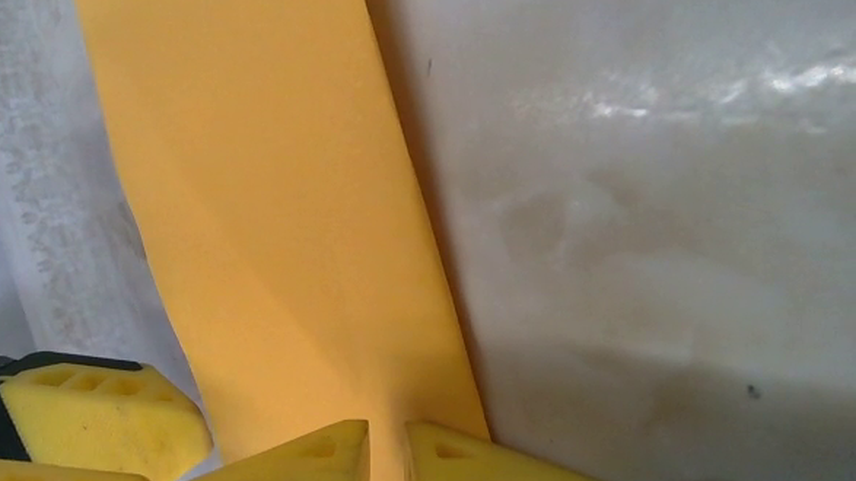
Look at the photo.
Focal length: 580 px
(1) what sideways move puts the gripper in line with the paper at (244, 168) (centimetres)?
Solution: left 2.8
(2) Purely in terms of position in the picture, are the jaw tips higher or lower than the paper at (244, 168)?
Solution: lower
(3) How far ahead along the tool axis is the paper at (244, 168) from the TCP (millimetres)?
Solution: 34
